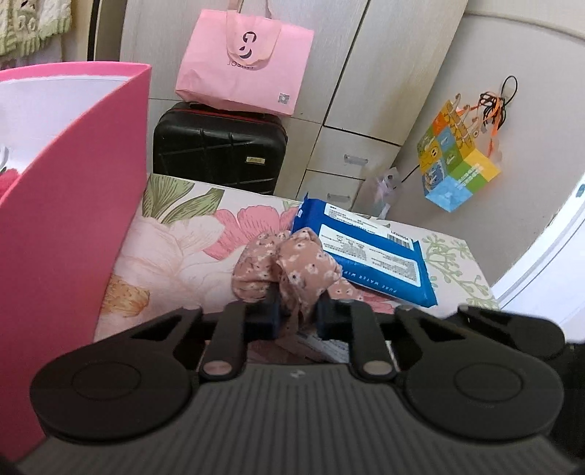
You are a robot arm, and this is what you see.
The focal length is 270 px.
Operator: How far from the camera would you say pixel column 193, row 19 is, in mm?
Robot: Pixel column 193, row 19 sits about 557 mm away.
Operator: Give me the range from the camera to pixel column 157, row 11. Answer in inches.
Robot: I'd estimate 20.1 in.
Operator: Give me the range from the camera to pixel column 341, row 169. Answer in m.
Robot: Somewhere near 1.023 m.
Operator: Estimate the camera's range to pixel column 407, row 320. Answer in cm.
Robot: Depth: 8.5 cm.
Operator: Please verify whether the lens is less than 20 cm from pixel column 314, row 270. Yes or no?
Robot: Yes.
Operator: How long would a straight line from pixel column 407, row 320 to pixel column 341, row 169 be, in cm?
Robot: It comes to 98.1 cm.
